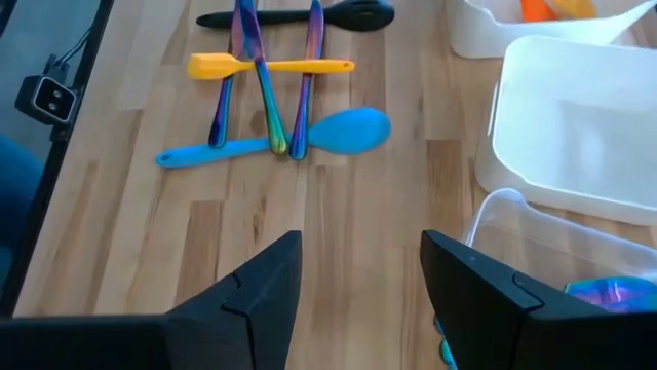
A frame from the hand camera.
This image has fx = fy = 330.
Relative position in the image: is the yellow spatula near (210, 66) right or left of the light blue spatula near (352, 132)?
=> Left.
Which is it in the photo: is the yellow spatula near (210, 66) up or down from the light blue spatula near (352, 132)?
=> Up.
